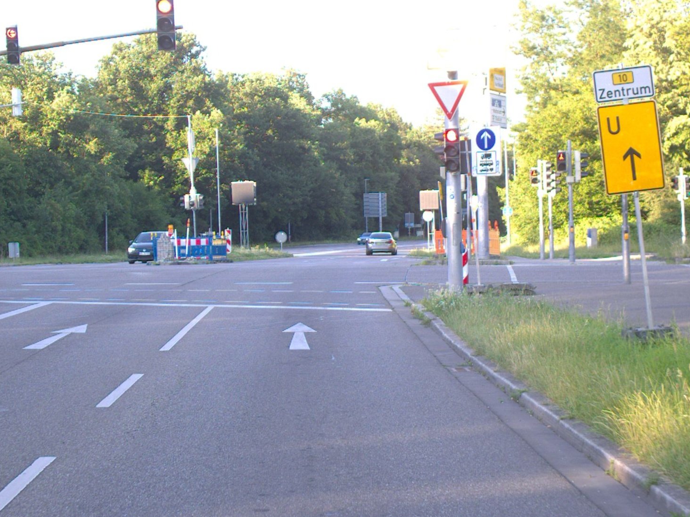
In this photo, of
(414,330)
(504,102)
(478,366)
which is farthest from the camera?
(504,102)

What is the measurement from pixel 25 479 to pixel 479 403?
515cm

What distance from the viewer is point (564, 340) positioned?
16.5 metres

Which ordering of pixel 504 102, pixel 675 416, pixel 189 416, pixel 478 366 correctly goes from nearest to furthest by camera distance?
1. pixel 675 416
2. pixel 189 416
3. pixel 478 366
4. pixel 504 102

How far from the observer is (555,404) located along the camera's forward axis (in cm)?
1294

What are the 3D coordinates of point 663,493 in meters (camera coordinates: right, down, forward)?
(1.73, 1.27, 8.87)

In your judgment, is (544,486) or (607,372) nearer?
(544,486)

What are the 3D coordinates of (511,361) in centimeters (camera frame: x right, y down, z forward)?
(171, 105, 1669)

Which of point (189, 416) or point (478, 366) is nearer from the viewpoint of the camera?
point (189, 416)

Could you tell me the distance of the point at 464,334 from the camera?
69.9 ft

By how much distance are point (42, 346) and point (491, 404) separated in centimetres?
773

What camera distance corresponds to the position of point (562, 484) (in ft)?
31.5

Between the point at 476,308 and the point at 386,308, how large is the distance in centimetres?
509

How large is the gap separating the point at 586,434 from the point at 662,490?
2.37 metres

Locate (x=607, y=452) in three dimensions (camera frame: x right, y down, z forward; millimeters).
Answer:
(1679, 1235, 10450)

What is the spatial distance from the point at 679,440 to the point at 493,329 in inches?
392

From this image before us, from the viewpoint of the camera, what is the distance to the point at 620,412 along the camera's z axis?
35.5 ft

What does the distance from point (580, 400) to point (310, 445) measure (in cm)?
249

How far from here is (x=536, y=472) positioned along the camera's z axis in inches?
397

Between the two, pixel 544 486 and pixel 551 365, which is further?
pixel 551 365

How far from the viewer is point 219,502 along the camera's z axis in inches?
350

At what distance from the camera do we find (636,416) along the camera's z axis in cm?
1064

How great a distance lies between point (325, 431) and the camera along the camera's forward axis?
1190cm
